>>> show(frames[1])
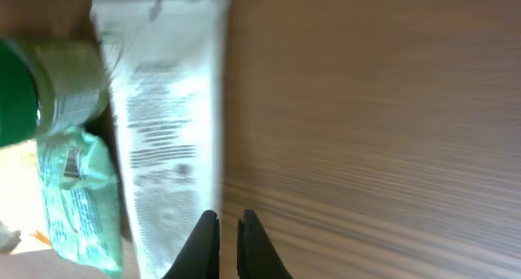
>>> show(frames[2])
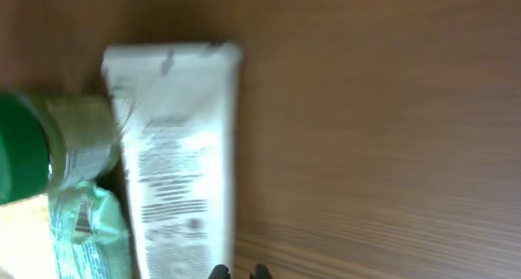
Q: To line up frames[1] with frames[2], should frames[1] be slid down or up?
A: Down.
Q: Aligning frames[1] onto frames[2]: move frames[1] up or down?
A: Down.
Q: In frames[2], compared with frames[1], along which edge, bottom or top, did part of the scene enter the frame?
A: Top.
